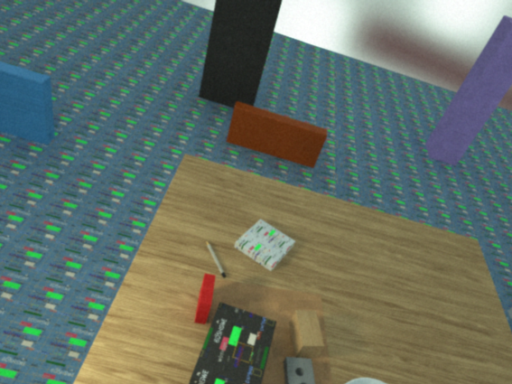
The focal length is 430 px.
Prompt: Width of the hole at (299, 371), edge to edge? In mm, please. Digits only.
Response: 20

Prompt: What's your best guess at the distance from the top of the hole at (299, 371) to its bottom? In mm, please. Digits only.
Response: 17

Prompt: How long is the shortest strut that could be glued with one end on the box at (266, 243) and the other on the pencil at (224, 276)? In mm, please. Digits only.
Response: 65

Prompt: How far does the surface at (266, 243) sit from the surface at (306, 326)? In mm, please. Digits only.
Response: 289

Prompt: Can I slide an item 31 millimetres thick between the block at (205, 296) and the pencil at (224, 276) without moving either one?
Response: yep

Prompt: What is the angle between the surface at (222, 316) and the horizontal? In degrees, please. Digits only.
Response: 0

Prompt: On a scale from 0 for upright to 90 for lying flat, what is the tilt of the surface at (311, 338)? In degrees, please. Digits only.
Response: 90

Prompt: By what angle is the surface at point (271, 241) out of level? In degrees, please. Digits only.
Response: 0

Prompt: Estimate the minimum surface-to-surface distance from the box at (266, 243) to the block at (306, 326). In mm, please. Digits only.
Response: 160

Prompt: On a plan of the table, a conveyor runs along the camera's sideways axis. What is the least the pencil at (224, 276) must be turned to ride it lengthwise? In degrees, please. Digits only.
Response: 64

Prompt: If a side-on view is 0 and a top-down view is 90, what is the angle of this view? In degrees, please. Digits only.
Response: 38

